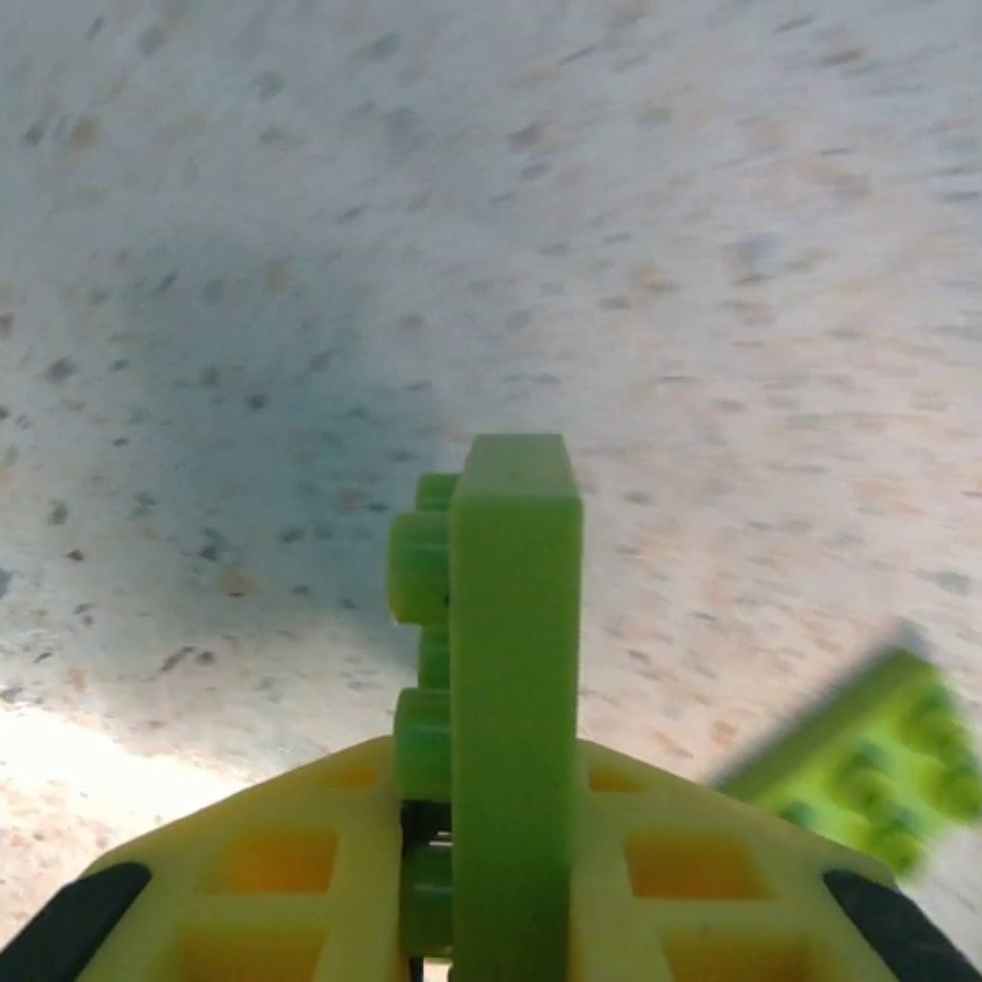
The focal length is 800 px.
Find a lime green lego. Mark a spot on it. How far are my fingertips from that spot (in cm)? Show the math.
Where the fingertips would meet: at (483, 782), depth ≈ 9.3 cm
Lime green lego: at (878, 772), depth ≈ 13.5 cm
Ahead = object depth - fingertip depth = 13.5 - 9.3 = 4.2 cm
Right of the fingertips ≈ 6.8 cm
Down from the fingertips ≈ 1.4 cm
Distance = √(ahead² + right² + down²) = √(4.2² + 6.8² + 1.4²) = 8.1 cm
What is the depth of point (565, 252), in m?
0.114
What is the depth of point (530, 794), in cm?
6.2
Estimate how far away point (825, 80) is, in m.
0.119
